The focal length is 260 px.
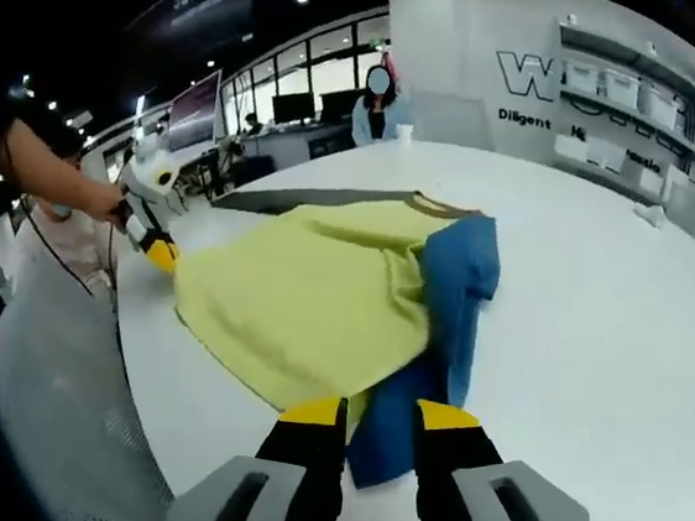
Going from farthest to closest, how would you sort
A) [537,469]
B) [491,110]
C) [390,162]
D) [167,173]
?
[491,110] → [390,162] → [167,173] → [537,469]

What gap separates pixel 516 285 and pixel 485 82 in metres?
2.63

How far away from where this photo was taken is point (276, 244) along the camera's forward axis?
0.35 meters

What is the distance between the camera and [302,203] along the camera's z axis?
47.9 cm

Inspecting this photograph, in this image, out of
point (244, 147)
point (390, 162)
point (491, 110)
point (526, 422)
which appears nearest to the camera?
point (526, 422)

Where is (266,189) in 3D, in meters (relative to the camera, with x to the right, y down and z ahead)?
(-0.197, -0.171, 0.596)

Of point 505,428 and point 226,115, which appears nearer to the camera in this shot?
point 505,428

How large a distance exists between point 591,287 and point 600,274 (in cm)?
4.9

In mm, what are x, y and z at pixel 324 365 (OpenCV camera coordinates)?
(-18, 78, 184)

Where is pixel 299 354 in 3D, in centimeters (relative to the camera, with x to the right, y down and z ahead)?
(-3.9, 7.3, 19.5)

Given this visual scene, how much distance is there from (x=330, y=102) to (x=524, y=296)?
394.0 centimetres

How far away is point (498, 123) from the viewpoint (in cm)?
197.3

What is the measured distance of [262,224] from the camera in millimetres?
402

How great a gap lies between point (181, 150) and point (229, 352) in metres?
0.83

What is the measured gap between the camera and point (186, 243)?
416mm

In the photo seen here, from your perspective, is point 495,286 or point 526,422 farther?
point 495,286

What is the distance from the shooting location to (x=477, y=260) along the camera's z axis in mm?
199

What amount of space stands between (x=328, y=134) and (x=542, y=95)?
6.718 feet

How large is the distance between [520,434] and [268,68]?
19.731 ft

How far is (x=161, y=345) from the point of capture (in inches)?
8.56

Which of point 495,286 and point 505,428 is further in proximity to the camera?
point 495,286

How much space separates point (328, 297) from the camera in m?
0.25

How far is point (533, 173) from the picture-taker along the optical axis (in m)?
0.62
